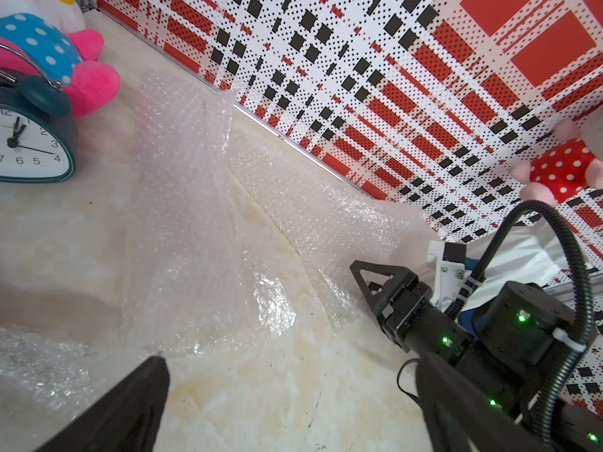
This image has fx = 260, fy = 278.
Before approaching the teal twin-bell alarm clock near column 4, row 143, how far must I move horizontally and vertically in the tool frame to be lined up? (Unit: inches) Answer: 9.6in left, 1.7in up
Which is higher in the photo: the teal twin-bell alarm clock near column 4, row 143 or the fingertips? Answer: the teal twin-bell alarm clock near column 4, row 143
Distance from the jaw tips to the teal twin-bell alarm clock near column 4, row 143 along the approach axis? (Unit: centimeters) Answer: 16.6cm
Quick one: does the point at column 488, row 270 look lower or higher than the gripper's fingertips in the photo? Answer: higher
